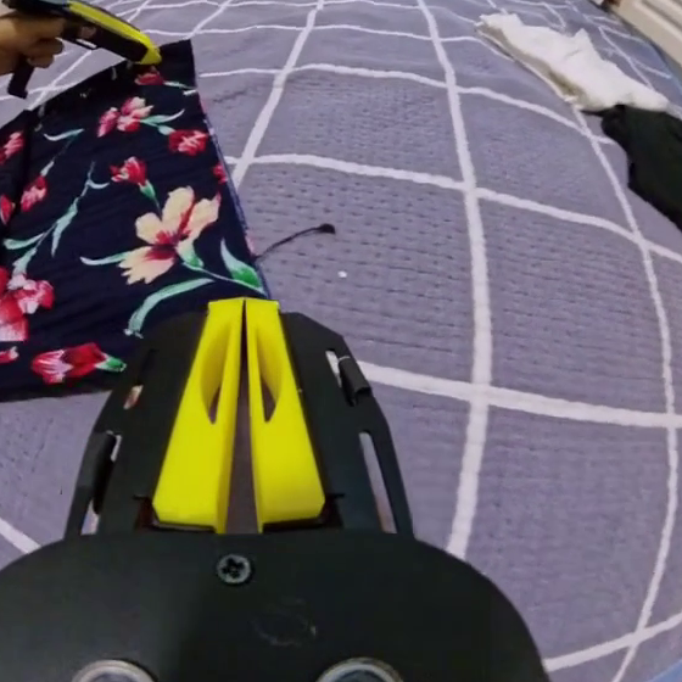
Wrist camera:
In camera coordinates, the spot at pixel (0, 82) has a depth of 38.5cm.
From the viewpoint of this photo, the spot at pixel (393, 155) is 31.6cm away.
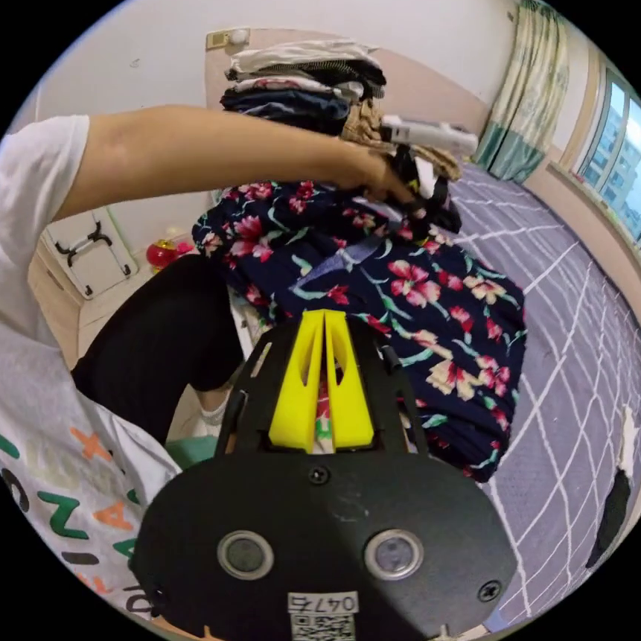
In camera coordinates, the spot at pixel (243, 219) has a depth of 43.9cm.
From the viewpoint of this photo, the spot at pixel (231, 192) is 48.0cm away.
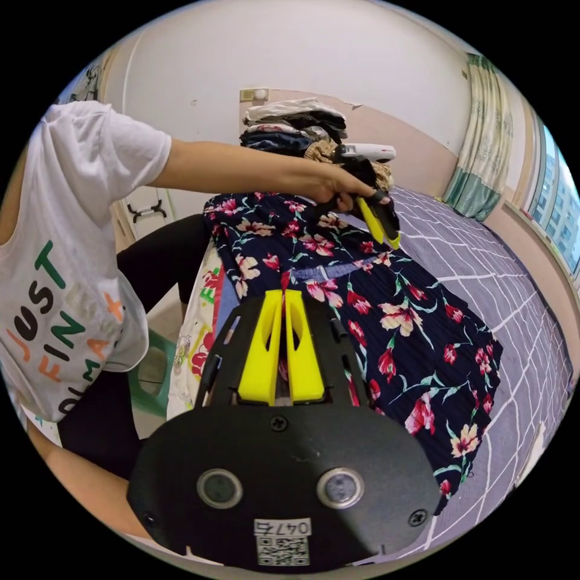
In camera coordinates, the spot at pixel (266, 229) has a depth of 45.2cm.
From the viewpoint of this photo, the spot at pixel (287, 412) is 4.8cm away.
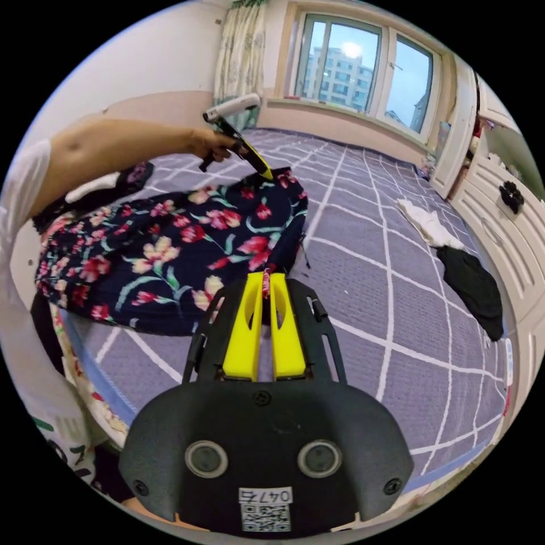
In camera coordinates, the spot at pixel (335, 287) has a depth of 30.6cm.
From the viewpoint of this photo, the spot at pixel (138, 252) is 28.8cm away.
